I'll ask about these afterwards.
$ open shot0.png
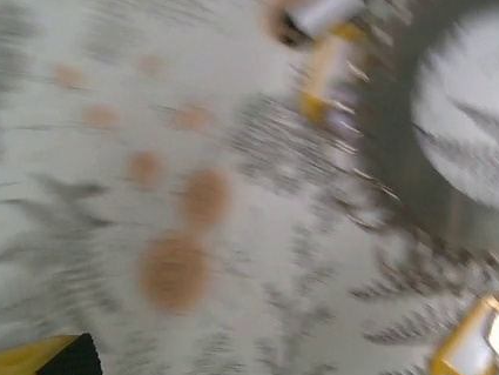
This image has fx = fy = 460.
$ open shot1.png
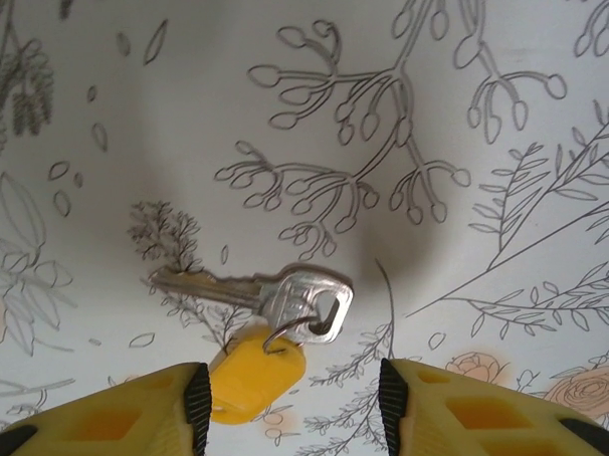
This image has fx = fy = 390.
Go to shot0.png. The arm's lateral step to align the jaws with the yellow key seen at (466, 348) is 63mm right.
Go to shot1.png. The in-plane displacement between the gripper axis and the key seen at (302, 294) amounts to 2mm right and 11mm up.
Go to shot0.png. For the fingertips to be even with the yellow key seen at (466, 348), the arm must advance 73mm.
